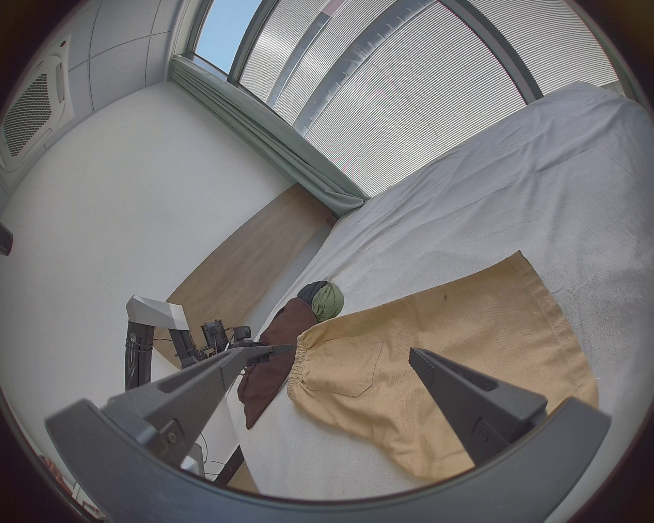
Range to the spot at pixel [367, 183] in meters?

Approx. 1.212 metres

I'm trying to figure out if the spot at pixel [236, 204] or the spot at pixel [189, 226] is closer to the camera. Which?

The spot at pixel [189, 226]

Depth estimate for the spot at pixel [368, 208], please. In meters, please.

Approx. 1.079 metres

Quick sanity check: the spot at pixel [375, 230] more than 1.4 metres out from the camera?

No

How far are the spot at pixel [236, 204] and the spot at pixel [342, 137] from each other in meters?

Approx. 0.851 metres

The spot at pixel [222, 173] — depth in meters?

Approx. 1.077 metres

depth of the spot at pixel [342, 137]
In meters, please.

Approx. 1.049 metres

